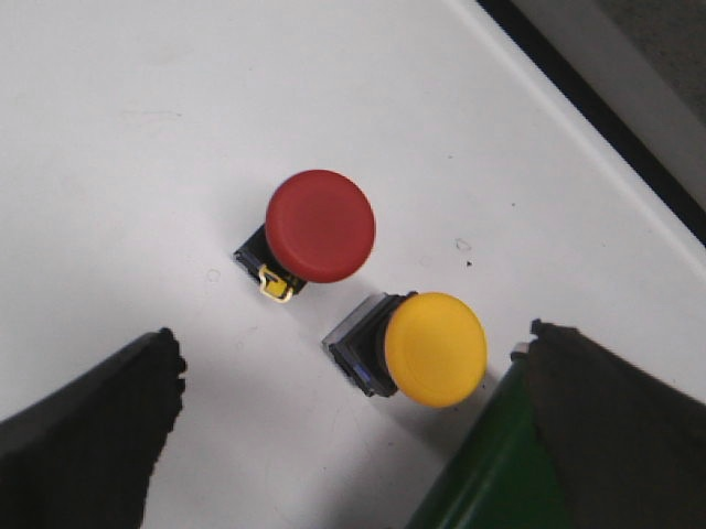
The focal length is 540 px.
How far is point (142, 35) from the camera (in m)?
0.25
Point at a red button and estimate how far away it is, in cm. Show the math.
Pixel: (320, 223)
Edge pixels: (274, 195), (367, 257)
Span in pixels = sqrt((367 - 274)^2 + (257 - 195)^2) = 112 px
Real span: about 3.7 cm
Distance from the camera = focal length * real span / span in pixels = 540 * 3.7 / 112 = 17.8 cm
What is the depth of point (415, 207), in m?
0.28
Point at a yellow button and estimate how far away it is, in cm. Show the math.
Pixel: (435, 336)
Edge pixels: (435, 293), (435, 406)
Span in pixels = 406 - 293 = 113 px
Real span: about 3.8 cm
Distance from the camera = focal length * real span / span in pixels = 540 * 3.8 / 113 = 18.2 cm
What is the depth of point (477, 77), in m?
0.30
